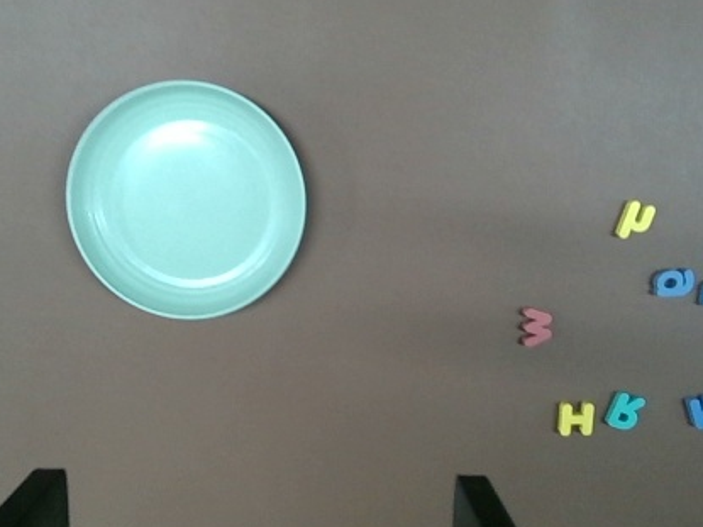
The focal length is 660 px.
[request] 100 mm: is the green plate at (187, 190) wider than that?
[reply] Yes
